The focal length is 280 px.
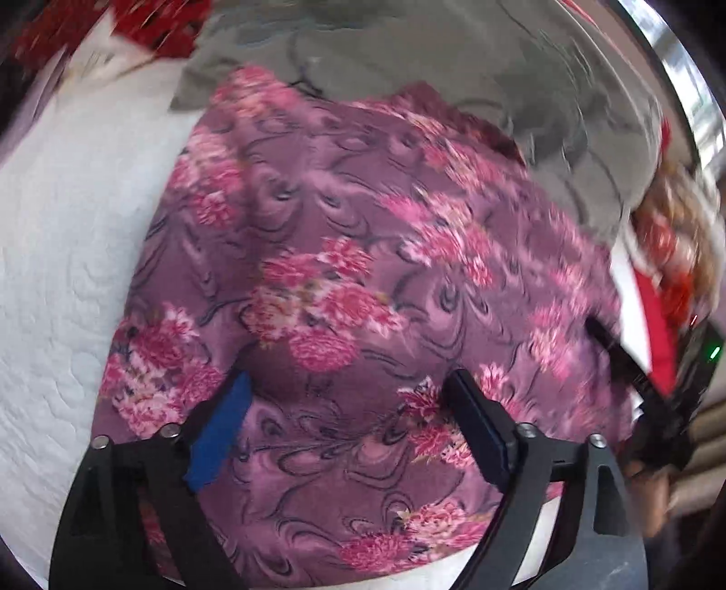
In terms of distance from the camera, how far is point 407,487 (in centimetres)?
9.0

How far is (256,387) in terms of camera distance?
96mm

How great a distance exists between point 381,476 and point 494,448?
0.047 m

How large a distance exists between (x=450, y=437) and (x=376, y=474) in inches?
1.30

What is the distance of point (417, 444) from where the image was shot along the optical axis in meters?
0.097

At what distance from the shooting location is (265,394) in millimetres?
96

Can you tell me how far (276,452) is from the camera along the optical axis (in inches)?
3.65

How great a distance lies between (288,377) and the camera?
0.315ft

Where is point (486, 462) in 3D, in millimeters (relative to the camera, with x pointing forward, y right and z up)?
(66, 39, -49)

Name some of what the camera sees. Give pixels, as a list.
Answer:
- white quilted bed [67, 250]

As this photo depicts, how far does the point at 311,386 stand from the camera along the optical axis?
0.314 ft

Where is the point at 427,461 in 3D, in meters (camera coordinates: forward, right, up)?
(0.095, 0.029, -0.064)

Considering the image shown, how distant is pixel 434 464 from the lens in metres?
0.094
